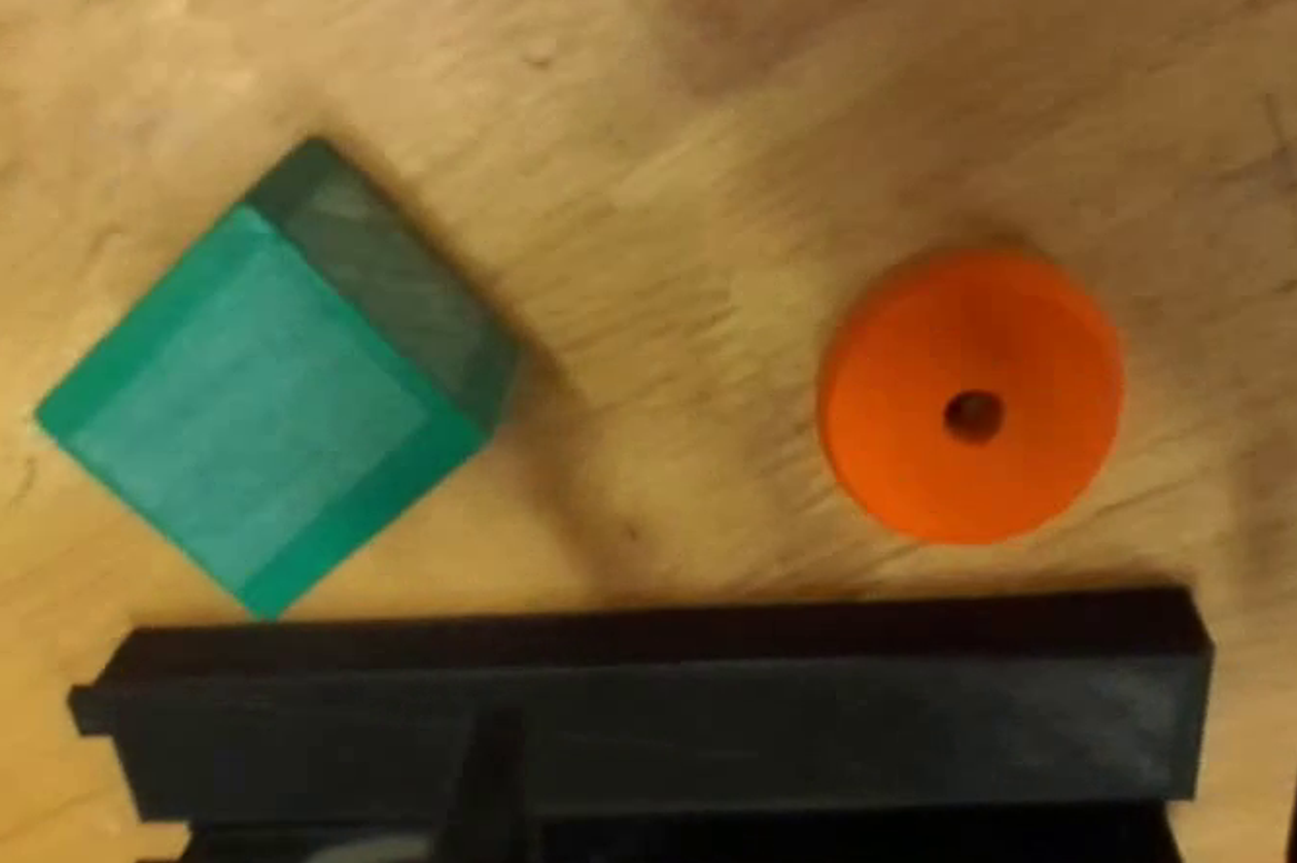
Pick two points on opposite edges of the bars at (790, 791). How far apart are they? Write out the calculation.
Real span ≈ 14.6 cm
Opposite edges: (131, 795), (1195, 790)
Span in the image = √((1195 - 131)² + (795 - 790)²) = 1064 px
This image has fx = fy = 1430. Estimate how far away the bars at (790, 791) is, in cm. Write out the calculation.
Depth = focal length × real span / span in the image = 1430 × 14.6 / 1064 = 19.6 cm
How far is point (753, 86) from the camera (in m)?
0.160
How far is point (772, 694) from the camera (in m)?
0.185
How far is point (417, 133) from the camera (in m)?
0.166
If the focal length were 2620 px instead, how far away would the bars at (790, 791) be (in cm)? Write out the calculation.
Depth = focal length × real span / span in the image = 2620 × 14.6 / 1064 = 36.0 cm
